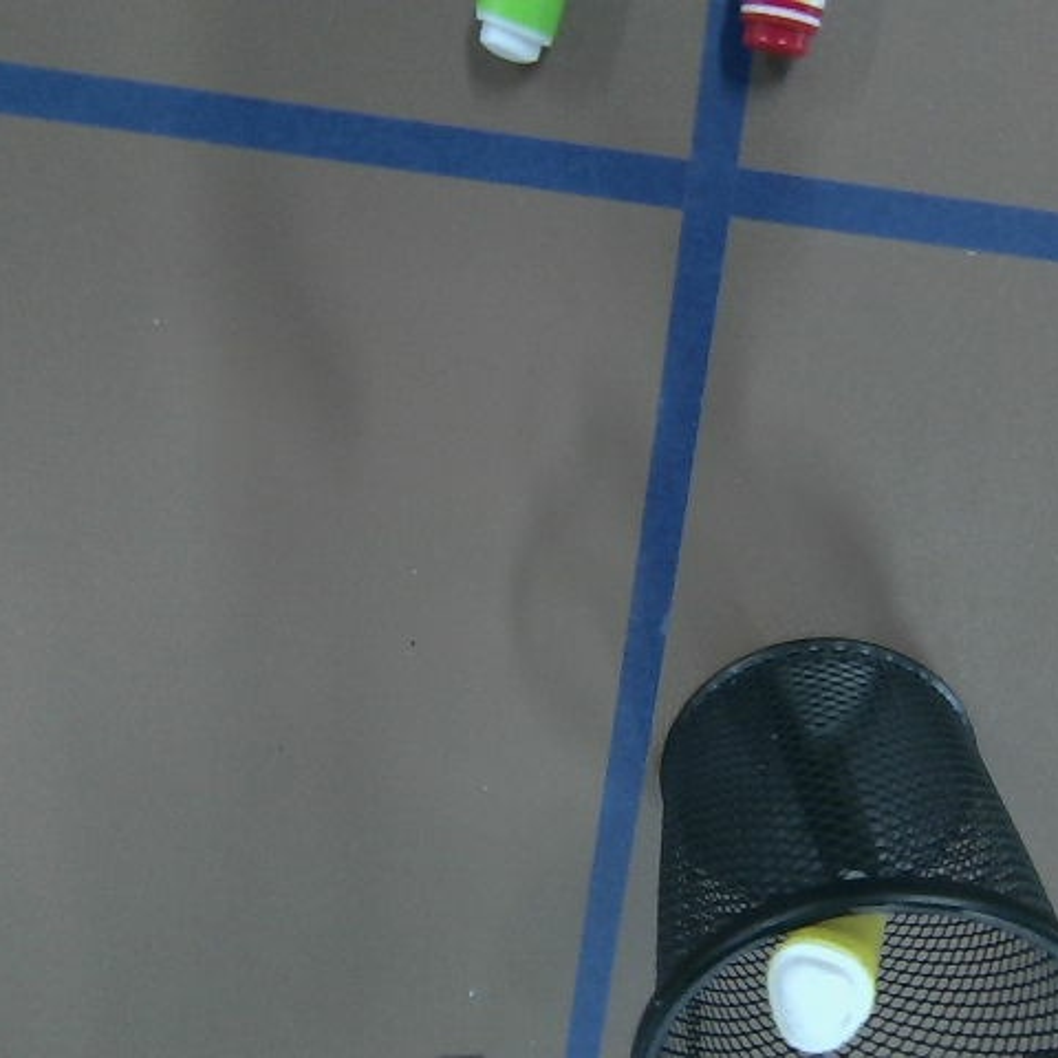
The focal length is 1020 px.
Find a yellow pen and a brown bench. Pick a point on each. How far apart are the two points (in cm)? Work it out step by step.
Yellow pen: at (821, 988), depth ≈ 15.9 cm
Brown bench: at (285, 552), depth ≈ 24.5 cm
Difference across the image ≈ 13.4 cm
Depth difference = 24.5 - 15.9 = 8.6 cm
Straight-line distance = sqrt(difference across the image^2 + depth difference^2) = sqrt(13.4^2 + 8.6^2) = 15.9 cm
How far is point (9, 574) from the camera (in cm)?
24.7
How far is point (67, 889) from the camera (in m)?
0.28
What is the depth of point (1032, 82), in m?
0.21
